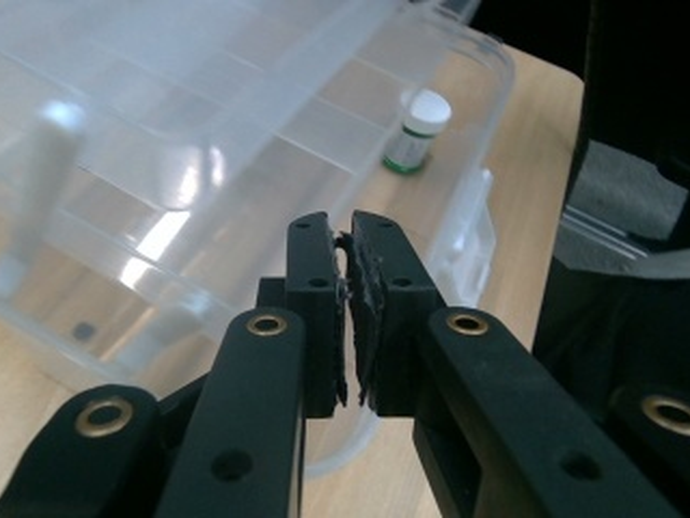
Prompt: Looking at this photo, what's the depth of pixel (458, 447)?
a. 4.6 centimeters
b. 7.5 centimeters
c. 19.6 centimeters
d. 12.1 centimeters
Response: b

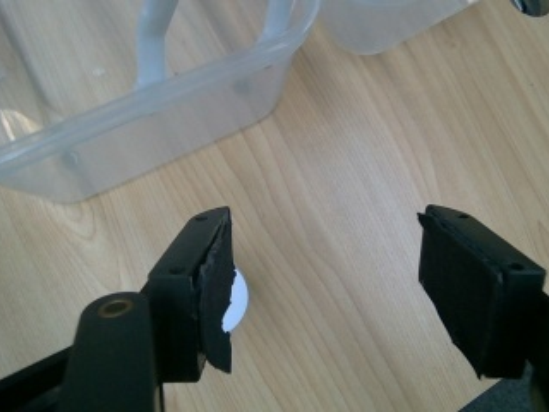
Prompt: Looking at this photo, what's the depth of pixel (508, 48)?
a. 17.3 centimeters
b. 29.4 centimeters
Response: b

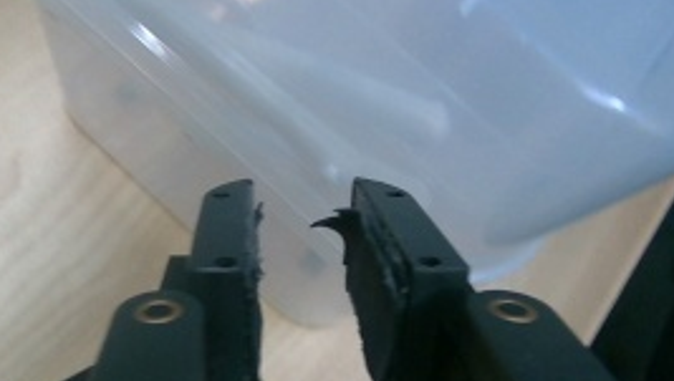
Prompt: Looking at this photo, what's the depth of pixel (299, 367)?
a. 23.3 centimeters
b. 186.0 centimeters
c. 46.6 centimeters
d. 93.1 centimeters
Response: a

